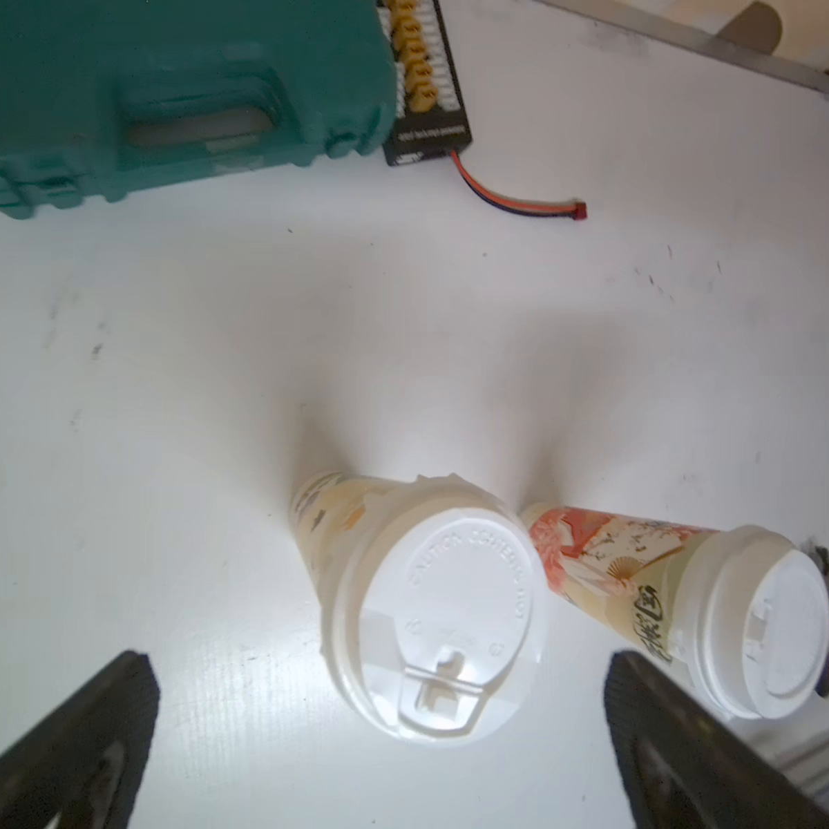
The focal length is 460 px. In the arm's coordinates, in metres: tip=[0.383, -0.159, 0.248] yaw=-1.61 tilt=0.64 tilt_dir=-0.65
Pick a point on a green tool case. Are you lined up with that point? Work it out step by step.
Green tool case: at (76, 99)
Where the gripper would land if lowered vertically: (245, 512)
Gap right in the image ~ -0.088 m
Gap up in the image ~ 0.202 m
Image right, in the arm's axes = (cos(yaw), sin(yaw)) = (cos(-1.61), sin(-1.61)) = (-0.039, -0.999)
Image up, in the arm's axes = (-sin(yaw), cos(yaw)) = (0.999, -0.039)
Move = gap right * image right + gap up * image up = -0.088 * (-0.039, -0.999) + 0.202 * (0.999, -0.039) = (0.205, 0.080) m
Goal = tip + move = (0.383, -0.159) + (0.205, 0.080) = (0.588, -0.079) m
Distance to move = sqrt(0.205**2 + 0.080**2) = 0.220 m
Lined up (within 0.02 m)? 0.220 >= 0.02, so no
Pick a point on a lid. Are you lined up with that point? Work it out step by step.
Lid: at (449, 620)
Where the gripper would land if lowered vertically: (245, 512)
Gap right in the image ~ 0.052 m
Gap up in the image ~ -0.016 m
Image right, in the arm's axes = (cos(yaw), sin(yaw)) = (cos(-1.61), sin(-1.61)) = (-0.039, -0.999)
Image up, in the arm's axes = (-sin(yaw), cos(yaw)) = (0.999, -0.039)
Move = gap right * image right + gap up * image up = 0.052 * (-0.039, -0.999) + (-0.016) * (0.999, -0.039) = (-0.018, -0.051) m
Goal = tip + move = (0.383, -0.159) + (-0.018, -0.051) = (0.365, -0.210) m
Distance to move = sqrt((-0.018)**2 + (-0.051)**2) = 0.054 m
Lined up (within 0.02 m)? 0.054 >= 0.02, so no
